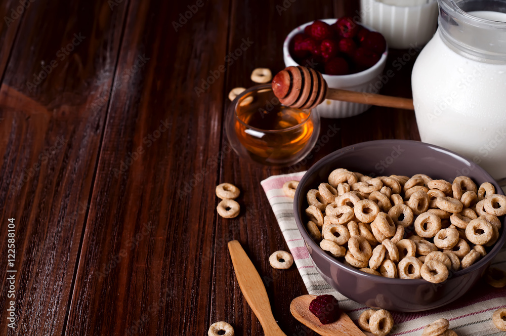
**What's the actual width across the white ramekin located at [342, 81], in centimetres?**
Around 9.3 cm

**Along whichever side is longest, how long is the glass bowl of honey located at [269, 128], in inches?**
Around 3.0 in

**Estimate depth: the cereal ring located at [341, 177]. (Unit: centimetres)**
Around 57.6 cm

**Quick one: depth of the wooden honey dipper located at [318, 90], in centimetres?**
Around 61.0 cm

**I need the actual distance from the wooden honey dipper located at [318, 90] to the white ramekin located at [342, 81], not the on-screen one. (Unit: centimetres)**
Around 4.7 cm

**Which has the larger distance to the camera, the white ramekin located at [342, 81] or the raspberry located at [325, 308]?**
The white ramekin

